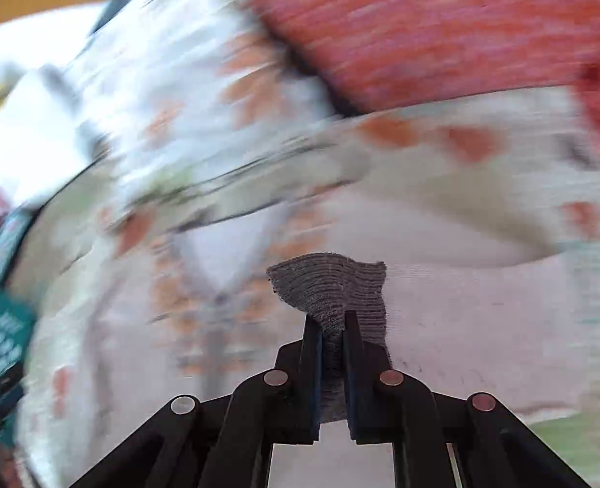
- What is the distance between the camera and the grey ribbed cuff at x=332, y=290? [centimeters] A rough figure will do. Answer in a sentence.
- Seen from the camera, the grey ribbed cuff at x=332, y=290 lies at a depth of 12 centimeters.
- Depth of the surface at x=211, y=107 from the viewer? [centimeters] A rough figure will do. Answer in a sentence.
- The camera is separated from the surface at x=211, y=107 by 40 centimeters.
- Depth to the surface at x=221, y=315, please. [centimeters] A rough figure will do. Answer in a sentence.
- The distance from the camera to the surface at x=221, y=315 comes out to 33 centimeters.
- Identify the one closer to the camera: the surface at x=433, y=205 or the surface at x=77, y=224. Answer in a sentence.
- Of the surface at x=433, y=205 and the surface at x=77, y=224, the camera is closer to the surface at x=433, y=205.
- The surface at x=282, y=237 is how far from the camera? [centimeters] A rough figure will do. Answer in a sentence.
- From the look of it, the surface at x=282, y=237 is 35 centimeters from the camera.
- Estimate how far from the lens the surface at x=550, y=135 is. [centimeters] A rough figure will do. Answer in a sentence.
- The camera is separated from the surface at x=550, y=135 by 30 centimeters.
